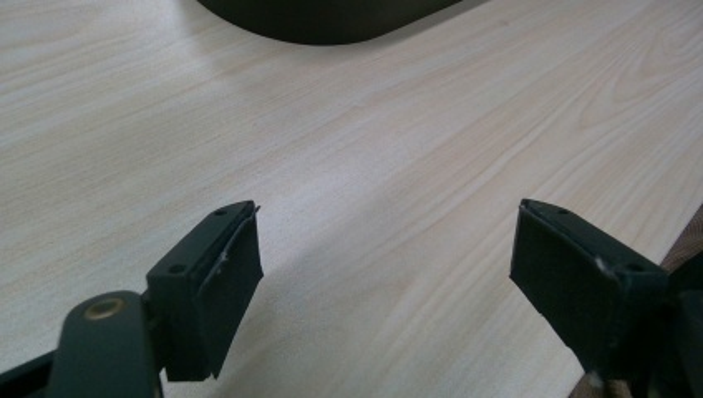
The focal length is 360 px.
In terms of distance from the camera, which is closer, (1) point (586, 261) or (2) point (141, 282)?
(1) point (586, 261)

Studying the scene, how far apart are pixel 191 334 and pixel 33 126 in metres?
0.125

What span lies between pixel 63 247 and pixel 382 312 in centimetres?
11.2

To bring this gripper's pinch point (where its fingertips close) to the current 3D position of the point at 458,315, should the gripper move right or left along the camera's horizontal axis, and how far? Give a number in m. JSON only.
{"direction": "right", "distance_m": 0.032}

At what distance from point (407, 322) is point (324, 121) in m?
0.093

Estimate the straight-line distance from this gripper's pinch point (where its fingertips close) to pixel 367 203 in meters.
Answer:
0.038

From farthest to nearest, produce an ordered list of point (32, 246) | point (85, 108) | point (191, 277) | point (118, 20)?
point (118, 20) → point (85, 108) → point (32, 246) → point (191, 277)

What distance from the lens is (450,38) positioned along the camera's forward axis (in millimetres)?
208

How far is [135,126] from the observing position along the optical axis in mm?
144

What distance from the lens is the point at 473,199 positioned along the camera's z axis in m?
0.163

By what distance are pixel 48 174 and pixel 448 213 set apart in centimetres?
15.5

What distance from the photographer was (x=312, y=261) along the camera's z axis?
0.136 metres

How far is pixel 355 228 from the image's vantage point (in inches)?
5.72

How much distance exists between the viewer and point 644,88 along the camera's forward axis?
227 mm

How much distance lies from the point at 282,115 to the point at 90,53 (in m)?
0.085

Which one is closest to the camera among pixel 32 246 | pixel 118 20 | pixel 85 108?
pixel 32 246

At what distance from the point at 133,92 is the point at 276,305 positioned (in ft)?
0.353

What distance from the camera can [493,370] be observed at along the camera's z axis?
0.132 meters

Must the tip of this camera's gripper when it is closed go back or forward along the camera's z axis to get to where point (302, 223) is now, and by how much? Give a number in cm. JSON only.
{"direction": "forward", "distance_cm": 2.8}

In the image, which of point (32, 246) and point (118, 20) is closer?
point (32, 246)

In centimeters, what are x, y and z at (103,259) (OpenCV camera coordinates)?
(-8.4, 2.0, 12.1)

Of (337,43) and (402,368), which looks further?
(337,43)

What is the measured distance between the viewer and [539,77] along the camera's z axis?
210mm

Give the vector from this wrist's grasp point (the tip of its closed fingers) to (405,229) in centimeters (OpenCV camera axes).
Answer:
(1.3, 0.5, 3.6)

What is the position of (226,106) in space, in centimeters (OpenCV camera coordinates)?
(-5.5, -4.0, 15.7)

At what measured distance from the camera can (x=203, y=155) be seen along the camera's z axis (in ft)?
0.475

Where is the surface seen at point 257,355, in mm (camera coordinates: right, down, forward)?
(-31, 52, 118)
